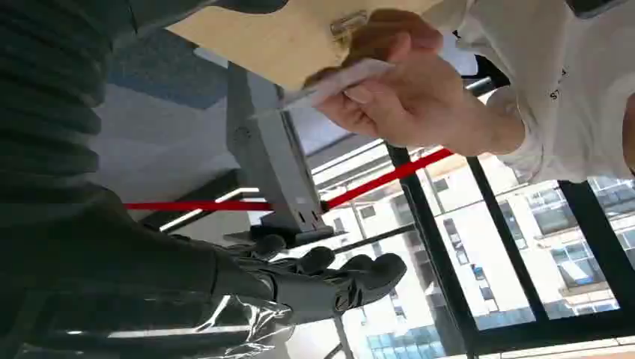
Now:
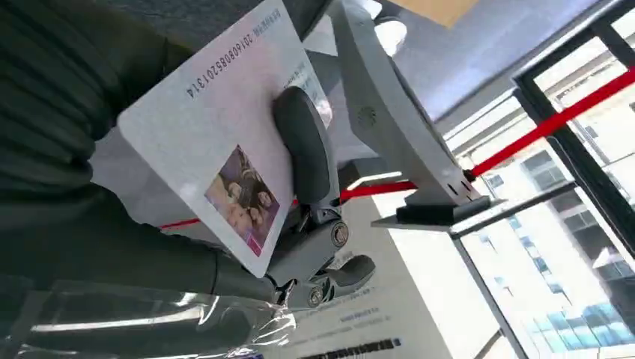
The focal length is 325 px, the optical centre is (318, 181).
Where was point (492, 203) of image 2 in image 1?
[334, 234]
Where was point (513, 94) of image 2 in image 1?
[383, 142]
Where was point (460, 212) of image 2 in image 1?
[303, 238]
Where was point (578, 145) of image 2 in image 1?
[422, 194]
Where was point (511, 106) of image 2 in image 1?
[380, 152]
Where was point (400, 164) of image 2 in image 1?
[263, 186]
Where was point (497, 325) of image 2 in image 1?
[338, 341]
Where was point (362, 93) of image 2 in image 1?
[241, 113]
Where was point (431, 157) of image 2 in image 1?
[290, 185]
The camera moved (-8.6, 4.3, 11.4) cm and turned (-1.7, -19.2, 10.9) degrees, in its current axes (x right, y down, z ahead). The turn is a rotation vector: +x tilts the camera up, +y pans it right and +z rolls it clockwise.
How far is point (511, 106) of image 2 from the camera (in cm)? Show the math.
Same point in image 1: (380, 152)
Lens distortion: small
Corrected for the turn = (380, 152) rotated by (1.7, 19.2, -10.9) degrees = (496, 114)
Parallax in x = 496 - 511 = -15 px
Pixels from centre = 496 - 318 = 178 px
Depth = (focal length · move right - pixels from centre · move ahead) / parallax = (325 · (-8.6) - 178 · 11.4) / (-15) = (-2795 - 2029.2) / (-15) = -4824.2 / (-15) = 321.6 cm
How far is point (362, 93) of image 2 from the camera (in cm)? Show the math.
Same point in image 1: (241, 113)
Lens distortion: small
Corrected for the turn = (241, 113) rotated by (1.7, 19.2, -10.9) degrees = (339, 110)
Parallax in x = 339 - 362 = -23 px
Pixels from centre = 339 - 318 = 21 px
Depth = (focal length · move right - pixels from centre · move ahead) / parallax = (325 · (-8.6) - 21 · 11.4) / (-23) = (-2795 - 239.4) / (-23) = -3034.4 / (-23) = 131.9 cm
